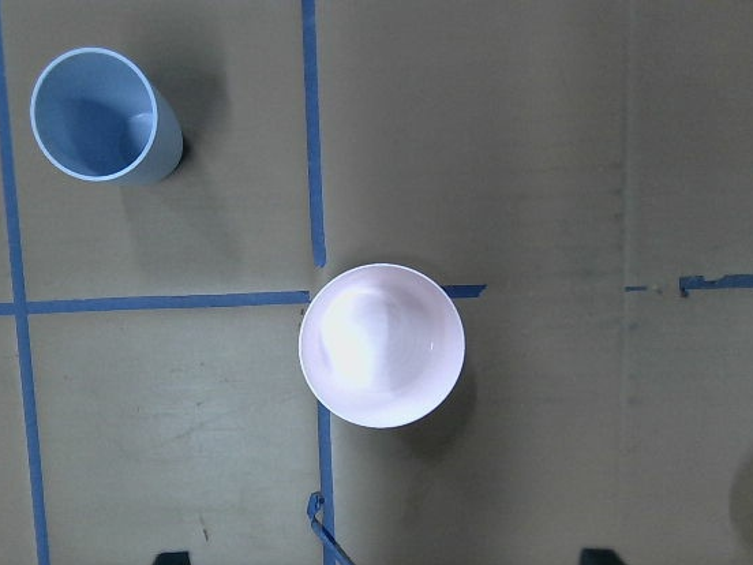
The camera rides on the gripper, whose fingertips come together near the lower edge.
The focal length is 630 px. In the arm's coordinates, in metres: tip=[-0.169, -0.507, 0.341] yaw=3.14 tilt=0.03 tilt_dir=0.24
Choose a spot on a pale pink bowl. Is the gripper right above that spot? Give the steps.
Pale pink bowl: pixel (381, 347)
Spot straight below the gripper: (368, 354)
Offset right in the picture ≈ 0.010 m
Offset up in the picture ≈ 0.005 m
Picture right, in the arm's axes = (cos(yaw), sin(yaw)) = (cos(3.14), sin(3.14)) = (-1.000, 0.002)
Picture up, in the arm's axes = (-sin(yaw), cos(yaw)) = (-0.002, -1.000)
Move = offset right × picture right + offset up × picture up = 0.010 × (-1.000, 0.002) + 0.005 × (-0.002, -1.000) = (-0.010, -0.005) m
New position = tip + move = (-0.169, -0.507) + (-0.010, -0.005) = (-0.179, -0.512) m
Length of the move = √((-0.010)² + (-0.005)²) = 0.011 m
Lined up (within 0.02 m)? 0.011 < 0.02, so yes
